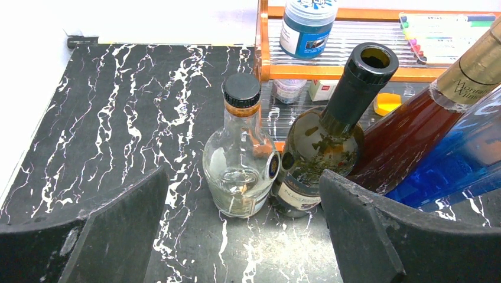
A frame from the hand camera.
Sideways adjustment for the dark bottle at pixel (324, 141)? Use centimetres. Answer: right by 7.2 centimetres
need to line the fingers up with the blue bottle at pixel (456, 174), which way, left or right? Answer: right
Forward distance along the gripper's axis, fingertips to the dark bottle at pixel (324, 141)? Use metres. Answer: 0.065 metres
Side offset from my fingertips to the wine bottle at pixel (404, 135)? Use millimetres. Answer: right by 146 millimetres
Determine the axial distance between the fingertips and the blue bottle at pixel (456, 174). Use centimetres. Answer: 5.2 centimetres
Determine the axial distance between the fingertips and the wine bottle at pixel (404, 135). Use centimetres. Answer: 7.0 centimetres
